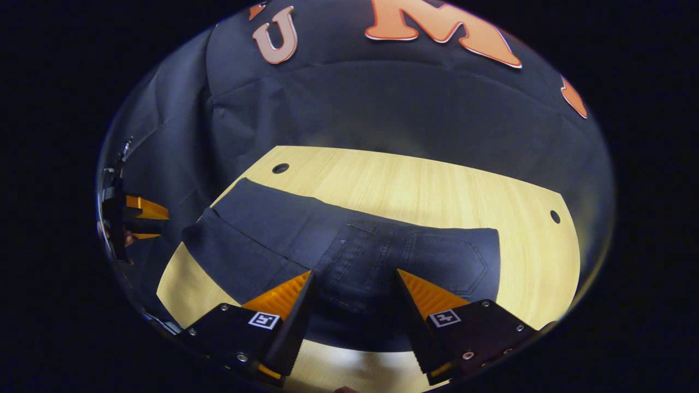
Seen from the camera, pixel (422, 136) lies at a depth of 16.6 inches.
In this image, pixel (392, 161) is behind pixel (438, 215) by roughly 6.3 inches.
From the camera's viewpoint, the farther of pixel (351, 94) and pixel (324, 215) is pixel (351, 94).
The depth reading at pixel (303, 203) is 13.7 inches.
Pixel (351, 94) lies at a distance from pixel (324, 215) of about 14.4 inches.
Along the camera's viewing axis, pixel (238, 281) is 8.3 inches out.
